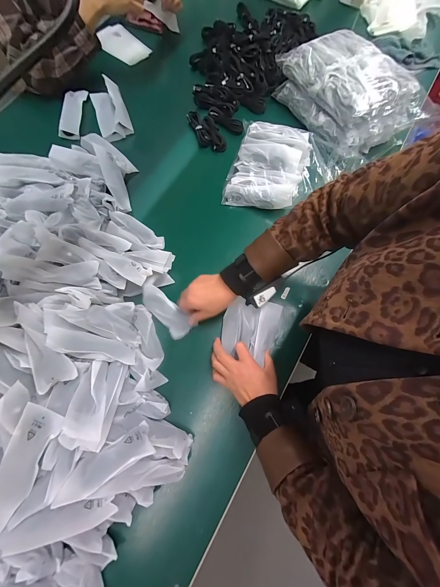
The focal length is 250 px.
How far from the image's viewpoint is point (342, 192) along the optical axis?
1.078 ft

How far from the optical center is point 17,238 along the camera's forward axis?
0.465m

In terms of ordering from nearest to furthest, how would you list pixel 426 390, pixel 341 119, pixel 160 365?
pixel 426 390 → pixel 160 365 → pixel 341 119

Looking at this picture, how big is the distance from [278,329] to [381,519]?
341mm

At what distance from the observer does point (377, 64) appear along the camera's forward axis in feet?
1.810

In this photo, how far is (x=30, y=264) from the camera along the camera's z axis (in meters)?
0.434

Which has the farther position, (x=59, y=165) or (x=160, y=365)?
(x=59, y=165)

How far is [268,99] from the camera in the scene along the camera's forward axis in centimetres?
68.6

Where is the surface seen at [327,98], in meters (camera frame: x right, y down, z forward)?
(0.249, -0.451, 0.568)

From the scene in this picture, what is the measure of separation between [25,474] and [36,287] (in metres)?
0.282

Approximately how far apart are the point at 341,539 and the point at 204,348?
0.340 meters

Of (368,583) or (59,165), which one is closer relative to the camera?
(368,583)

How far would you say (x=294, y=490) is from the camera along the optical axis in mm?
308

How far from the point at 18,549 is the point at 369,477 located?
0.480 meters

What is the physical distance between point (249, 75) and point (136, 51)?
0.386 m

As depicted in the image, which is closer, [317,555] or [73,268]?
[317,555]

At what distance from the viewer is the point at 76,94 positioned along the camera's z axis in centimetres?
67.2

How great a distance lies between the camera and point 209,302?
442 millimetres

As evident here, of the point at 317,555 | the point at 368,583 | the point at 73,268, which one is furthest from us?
the point at 73,268

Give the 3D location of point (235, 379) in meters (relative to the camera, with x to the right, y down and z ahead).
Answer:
(0.028, 0.150, 0.435)

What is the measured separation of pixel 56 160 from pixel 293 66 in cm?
60.5

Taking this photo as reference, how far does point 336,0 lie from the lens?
810 millimetres

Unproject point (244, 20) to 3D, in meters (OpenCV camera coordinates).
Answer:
(0.075, -0.835, 0.753)
